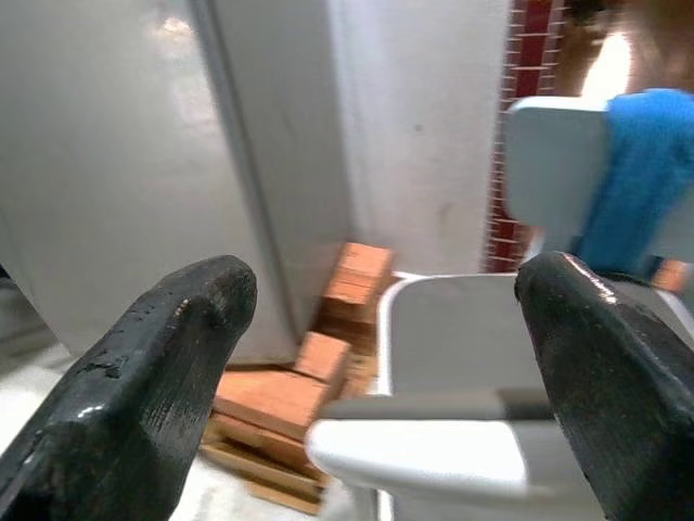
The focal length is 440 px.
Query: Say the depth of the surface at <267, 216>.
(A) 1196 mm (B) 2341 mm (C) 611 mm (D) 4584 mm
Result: (C) 611 mm
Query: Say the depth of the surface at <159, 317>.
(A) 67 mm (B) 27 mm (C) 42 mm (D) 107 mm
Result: (A) 67 mm
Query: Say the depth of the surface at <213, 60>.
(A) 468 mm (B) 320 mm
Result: (A) 468 mm
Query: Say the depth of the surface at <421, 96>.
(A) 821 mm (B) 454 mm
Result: (A) 821 mm
